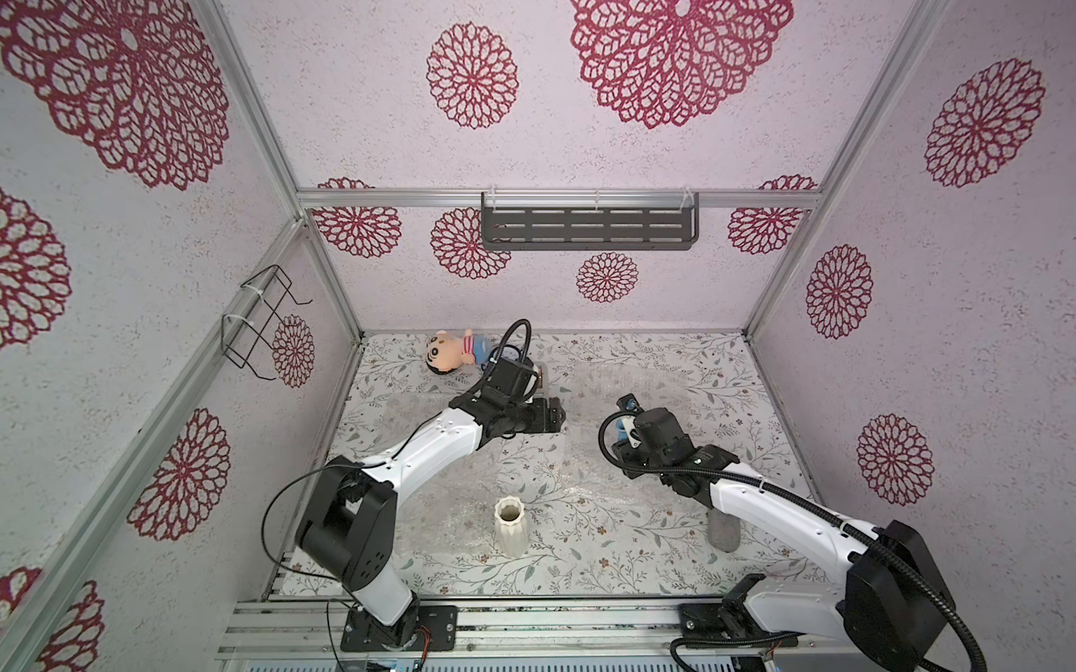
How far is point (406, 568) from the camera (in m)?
0.82
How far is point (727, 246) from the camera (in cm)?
107.4
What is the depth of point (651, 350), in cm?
120.2
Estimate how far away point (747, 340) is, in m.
1.27
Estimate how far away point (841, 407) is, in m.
0.92
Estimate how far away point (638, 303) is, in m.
1.22
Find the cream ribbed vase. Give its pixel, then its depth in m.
(511, 536), 0.728 m
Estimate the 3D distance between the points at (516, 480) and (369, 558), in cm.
51.4
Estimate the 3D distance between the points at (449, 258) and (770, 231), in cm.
81.7
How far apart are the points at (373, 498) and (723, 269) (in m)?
1.05
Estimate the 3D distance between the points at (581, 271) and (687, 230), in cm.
29.3
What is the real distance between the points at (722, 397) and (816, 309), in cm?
30.4
